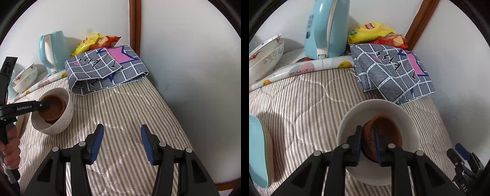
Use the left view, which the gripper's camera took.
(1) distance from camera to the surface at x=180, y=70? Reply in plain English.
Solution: Close to 27.0cm.
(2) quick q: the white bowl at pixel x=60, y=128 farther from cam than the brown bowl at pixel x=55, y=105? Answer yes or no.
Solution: no
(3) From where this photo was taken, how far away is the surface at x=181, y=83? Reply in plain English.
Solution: Looks like 28.7cm.
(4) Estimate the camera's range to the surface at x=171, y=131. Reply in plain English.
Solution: It's roughly 18.5cm from the lens.
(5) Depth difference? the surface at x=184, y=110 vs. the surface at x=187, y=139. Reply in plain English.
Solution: About 13.0cm.
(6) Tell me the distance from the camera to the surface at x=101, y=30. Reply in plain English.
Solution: The depth is 39.0cm.
